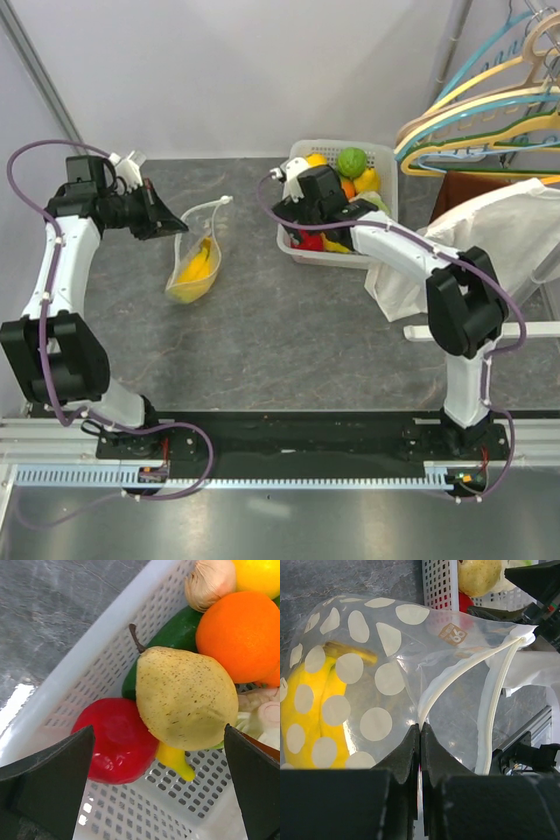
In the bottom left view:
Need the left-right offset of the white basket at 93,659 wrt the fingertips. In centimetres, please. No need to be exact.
Left 4 centimetres
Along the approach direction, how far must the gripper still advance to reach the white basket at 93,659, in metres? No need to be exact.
0.04 metres
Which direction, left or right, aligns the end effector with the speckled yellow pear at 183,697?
Right
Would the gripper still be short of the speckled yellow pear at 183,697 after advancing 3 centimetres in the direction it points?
No
